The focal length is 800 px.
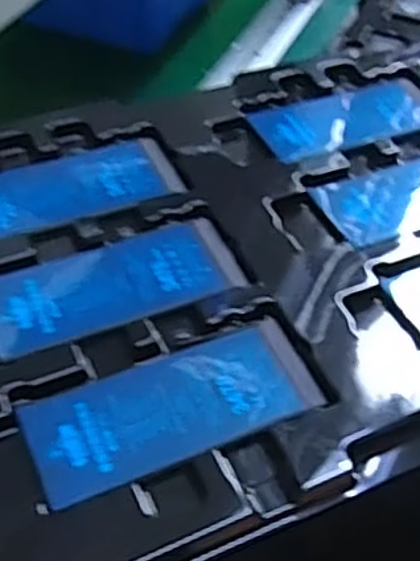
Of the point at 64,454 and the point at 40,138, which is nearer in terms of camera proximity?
the point at 64,454

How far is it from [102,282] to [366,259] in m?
0.108

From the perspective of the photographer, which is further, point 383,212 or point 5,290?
point 383,212

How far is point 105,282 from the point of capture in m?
0.322

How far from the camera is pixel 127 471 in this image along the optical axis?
0.859ft

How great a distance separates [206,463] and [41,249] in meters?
0.121

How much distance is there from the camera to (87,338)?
0.979 feet

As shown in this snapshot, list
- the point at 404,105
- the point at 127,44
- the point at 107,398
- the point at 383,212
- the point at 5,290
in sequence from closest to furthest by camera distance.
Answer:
the point at 107,398
the point at 5,290
the point at 383,212
the point at 404,105
the point at 127,44

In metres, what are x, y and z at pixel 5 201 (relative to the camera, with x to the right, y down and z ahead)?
(-0.088, -0.034, 0.353)

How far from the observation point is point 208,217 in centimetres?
34.9

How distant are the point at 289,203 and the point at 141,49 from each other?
415 millimetres

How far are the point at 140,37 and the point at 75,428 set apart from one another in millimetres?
511

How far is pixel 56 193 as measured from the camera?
0.358m

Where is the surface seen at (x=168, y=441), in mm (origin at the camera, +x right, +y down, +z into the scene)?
(-14, 54, 272)

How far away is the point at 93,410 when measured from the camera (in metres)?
0.281

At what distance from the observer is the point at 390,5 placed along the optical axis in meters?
0.788

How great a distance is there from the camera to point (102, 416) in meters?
0.280

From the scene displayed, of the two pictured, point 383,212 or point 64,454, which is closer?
point 64,454

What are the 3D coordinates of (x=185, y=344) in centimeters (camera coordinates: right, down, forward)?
(-0.9, 2.4, 30.3)

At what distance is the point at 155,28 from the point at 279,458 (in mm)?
536

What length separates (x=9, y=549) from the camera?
9.82 inches

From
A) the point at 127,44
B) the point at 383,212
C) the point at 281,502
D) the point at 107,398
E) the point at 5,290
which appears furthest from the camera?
the point at 127,44

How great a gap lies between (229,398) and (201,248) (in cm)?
7.6
